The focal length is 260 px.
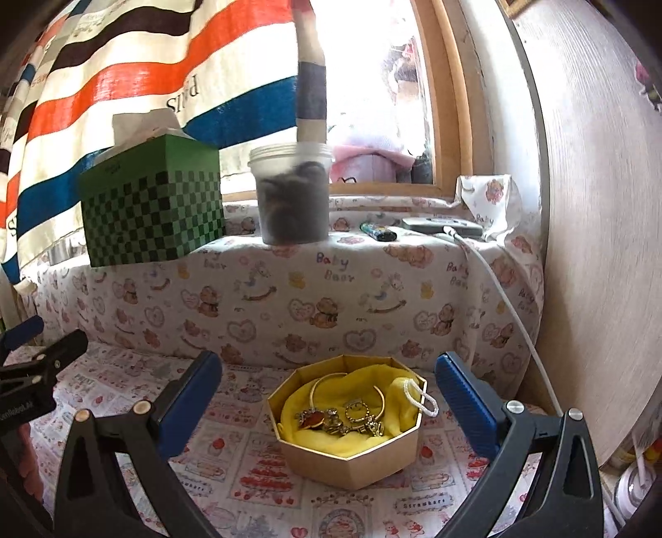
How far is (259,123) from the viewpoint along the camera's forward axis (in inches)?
10.02

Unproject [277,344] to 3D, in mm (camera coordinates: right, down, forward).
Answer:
(-59, 73, 275)

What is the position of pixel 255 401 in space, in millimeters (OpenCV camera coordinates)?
(-75, 125, 230)

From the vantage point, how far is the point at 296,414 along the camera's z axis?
0.607 feet

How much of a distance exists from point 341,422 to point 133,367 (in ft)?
0.937

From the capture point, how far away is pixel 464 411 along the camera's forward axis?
0.240 ft

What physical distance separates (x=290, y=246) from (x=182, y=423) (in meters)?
0.203

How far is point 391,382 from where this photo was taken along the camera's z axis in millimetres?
197

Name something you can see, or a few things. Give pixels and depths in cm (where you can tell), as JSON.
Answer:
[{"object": "white cable", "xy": [505, 298]}, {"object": "thin bangle", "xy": [327, 379]}, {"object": "wall panel", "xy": [600, 207]}, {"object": "octagonal tan box", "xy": [352, 464], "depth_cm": 11.9}]

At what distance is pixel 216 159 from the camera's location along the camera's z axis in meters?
0.297

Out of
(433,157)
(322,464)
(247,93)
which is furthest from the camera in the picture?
(433,157)

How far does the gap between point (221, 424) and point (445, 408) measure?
0.717 feet

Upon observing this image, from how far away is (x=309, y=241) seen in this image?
26.2 cm

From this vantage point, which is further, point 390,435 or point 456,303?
point 456,303

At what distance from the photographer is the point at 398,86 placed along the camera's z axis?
0.357 m

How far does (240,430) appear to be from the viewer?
189mm

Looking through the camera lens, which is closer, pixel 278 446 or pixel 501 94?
pixel 278 446

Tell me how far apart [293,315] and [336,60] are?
46.1 cm
